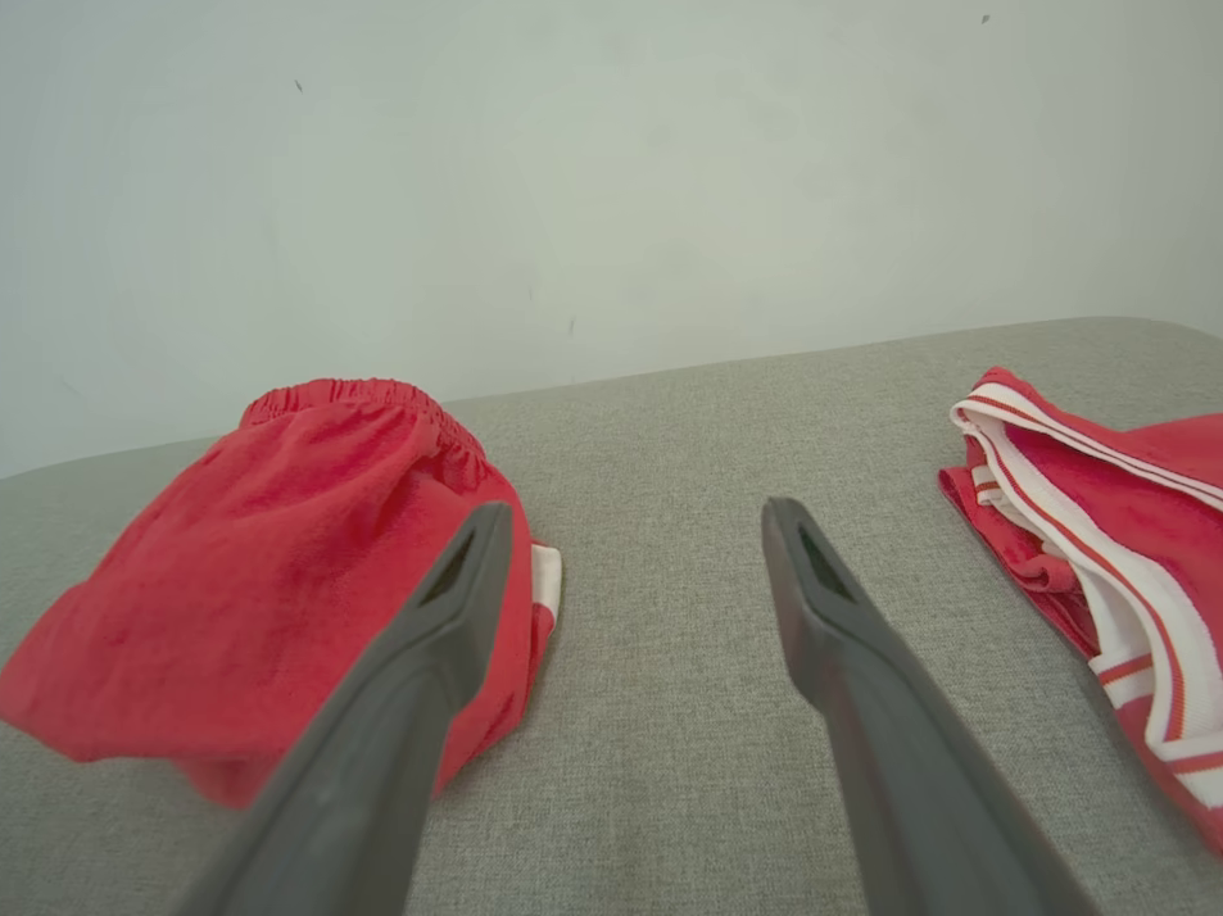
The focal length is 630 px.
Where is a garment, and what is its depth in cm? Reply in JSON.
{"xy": [188, 654], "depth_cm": 16.1}
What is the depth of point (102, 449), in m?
0.725
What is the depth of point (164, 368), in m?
0.667
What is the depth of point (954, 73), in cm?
49.8
